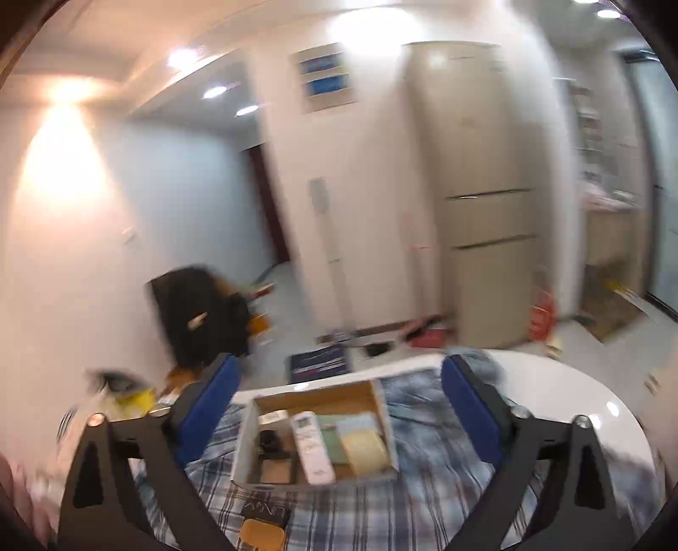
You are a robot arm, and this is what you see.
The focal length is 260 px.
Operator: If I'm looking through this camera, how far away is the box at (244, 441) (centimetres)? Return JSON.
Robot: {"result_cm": 35.7}
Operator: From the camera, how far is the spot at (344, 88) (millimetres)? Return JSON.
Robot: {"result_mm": 1325}
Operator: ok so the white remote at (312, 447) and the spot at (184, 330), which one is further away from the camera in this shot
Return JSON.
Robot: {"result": "spot at (184, 330)"}
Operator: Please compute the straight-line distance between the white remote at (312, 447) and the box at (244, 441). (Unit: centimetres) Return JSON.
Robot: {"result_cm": 11.9}
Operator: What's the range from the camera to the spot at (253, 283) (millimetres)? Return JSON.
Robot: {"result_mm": 3714}
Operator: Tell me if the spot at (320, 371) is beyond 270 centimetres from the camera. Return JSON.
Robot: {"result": false}
